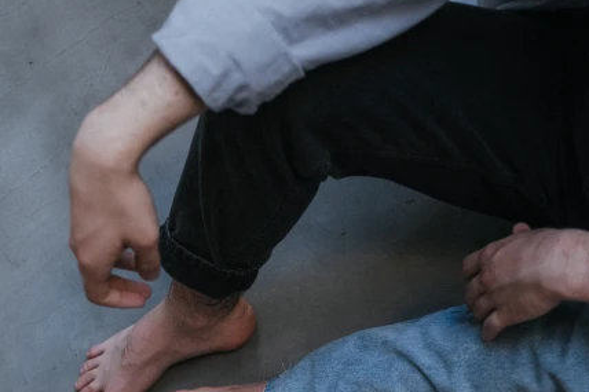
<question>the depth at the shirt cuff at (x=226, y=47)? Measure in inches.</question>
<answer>Its depth is about 54.8 in.</answer>
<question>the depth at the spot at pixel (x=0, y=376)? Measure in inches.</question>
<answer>Its depth is about 72.7 in.</answer>
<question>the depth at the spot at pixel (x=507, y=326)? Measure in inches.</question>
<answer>Its depth is about 64.5 in.</answer>
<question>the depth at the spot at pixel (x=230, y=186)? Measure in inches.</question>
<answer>Its depth is about 61.3 in.</answer>
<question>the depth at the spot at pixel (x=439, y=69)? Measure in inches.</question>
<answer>Its depth is about 61.2 in.</answer>
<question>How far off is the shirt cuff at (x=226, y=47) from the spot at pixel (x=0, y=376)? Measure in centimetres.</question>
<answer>Close to 63.2 cm.</answer>
